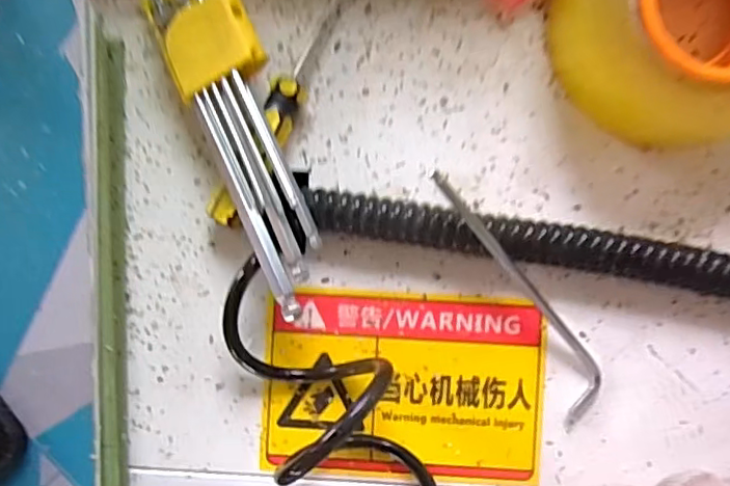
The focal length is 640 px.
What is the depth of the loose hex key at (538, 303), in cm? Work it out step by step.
Edges: (437, 172), (574, 425)
Physical span ≈ 14.7 cm
Span in pixels = √((574 − 437)² + (425 − 172)²) = 288 px
Depth = focal length × physical span / span in pixels = 640 × 14.7 / 288 = 32.7 cm
